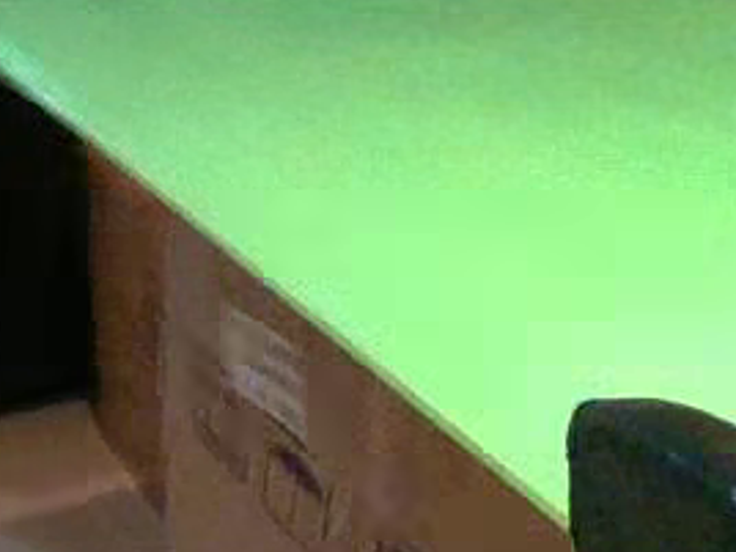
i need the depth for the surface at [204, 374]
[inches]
19.8

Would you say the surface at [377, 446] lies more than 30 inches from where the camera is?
no

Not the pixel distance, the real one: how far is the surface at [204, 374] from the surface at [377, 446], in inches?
5.3

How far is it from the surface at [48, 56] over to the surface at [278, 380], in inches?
6.0

